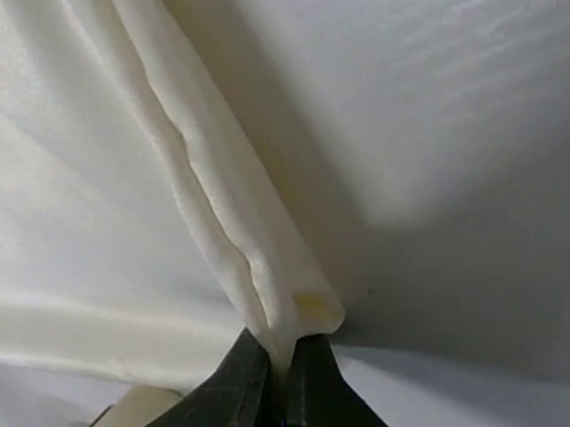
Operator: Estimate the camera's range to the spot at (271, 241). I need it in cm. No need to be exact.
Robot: 13
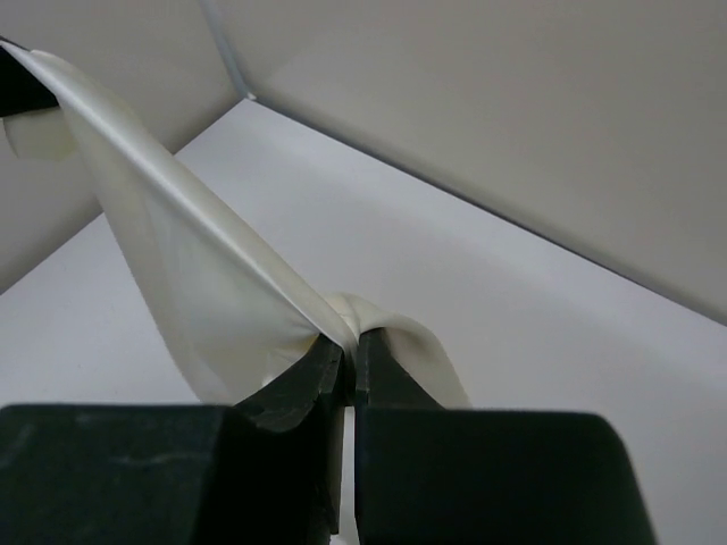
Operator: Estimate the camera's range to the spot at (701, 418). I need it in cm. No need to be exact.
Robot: 49
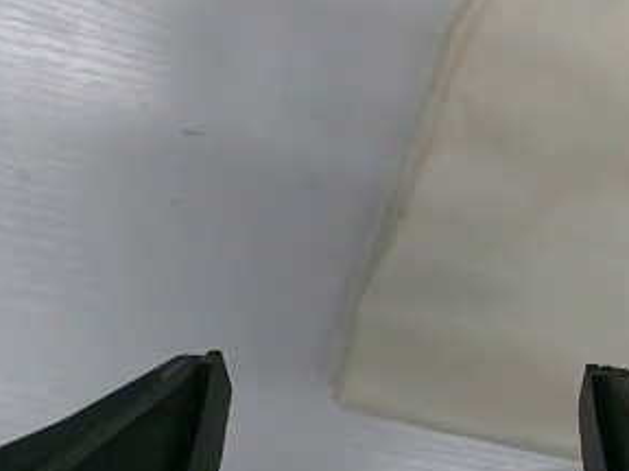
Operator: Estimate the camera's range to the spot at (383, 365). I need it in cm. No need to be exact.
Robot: 34
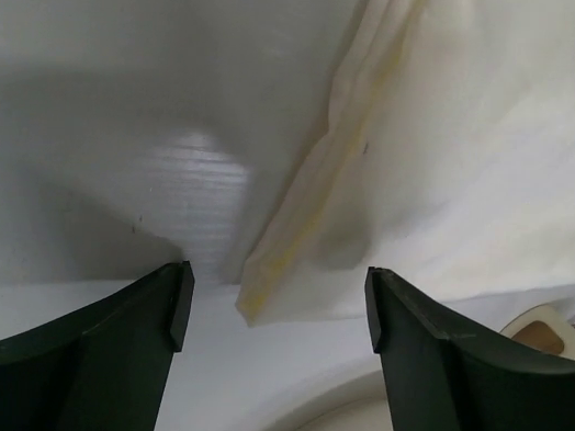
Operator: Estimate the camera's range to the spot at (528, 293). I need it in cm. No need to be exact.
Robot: 30
